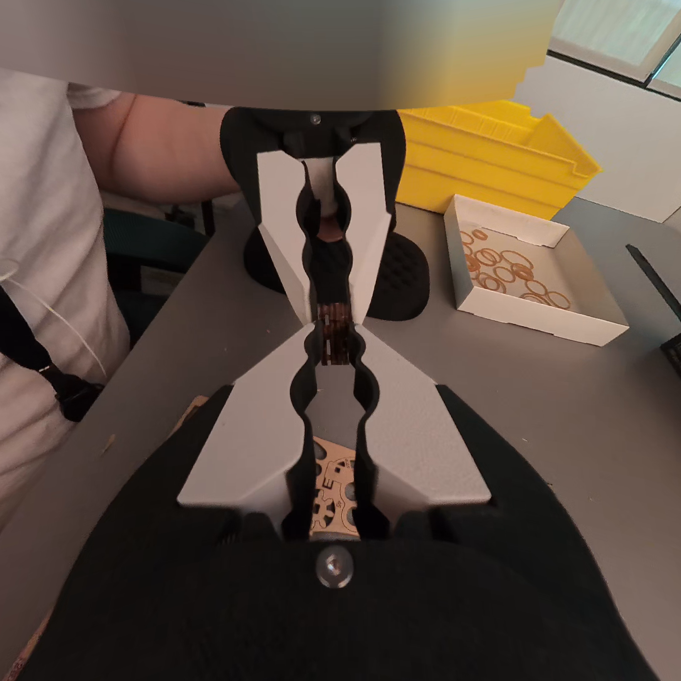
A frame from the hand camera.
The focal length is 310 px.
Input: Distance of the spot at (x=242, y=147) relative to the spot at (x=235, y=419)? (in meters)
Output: 0.154 meters
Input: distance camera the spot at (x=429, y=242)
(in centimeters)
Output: 39.3 centimeters
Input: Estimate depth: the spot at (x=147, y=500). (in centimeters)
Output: 6.3 centimeters
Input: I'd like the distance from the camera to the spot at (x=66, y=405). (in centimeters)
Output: 22.1 centimeters
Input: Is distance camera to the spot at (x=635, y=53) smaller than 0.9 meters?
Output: no
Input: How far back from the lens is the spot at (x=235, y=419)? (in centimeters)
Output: 8.2 centimeters
